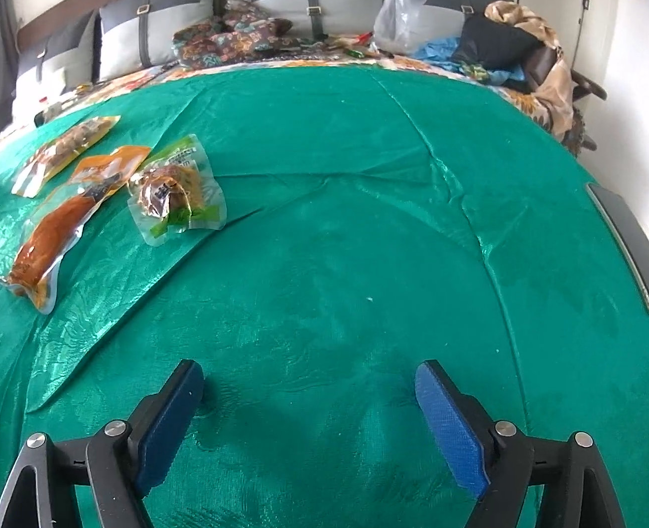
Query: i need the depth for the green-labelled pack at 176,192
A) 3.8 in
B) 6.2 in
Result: B
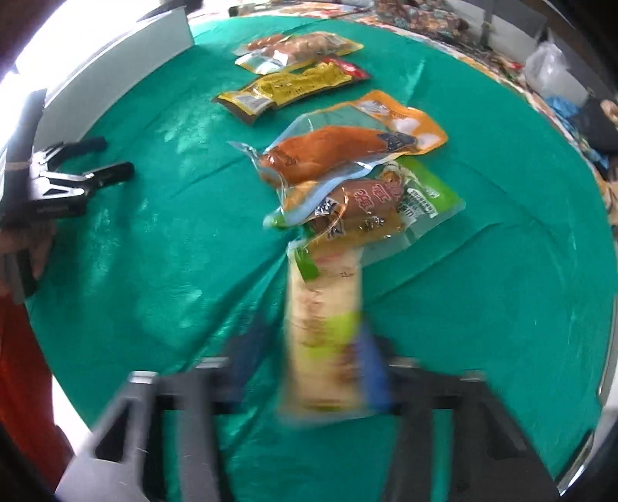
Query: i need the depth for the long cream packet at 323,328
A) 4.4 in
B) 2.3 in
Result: A
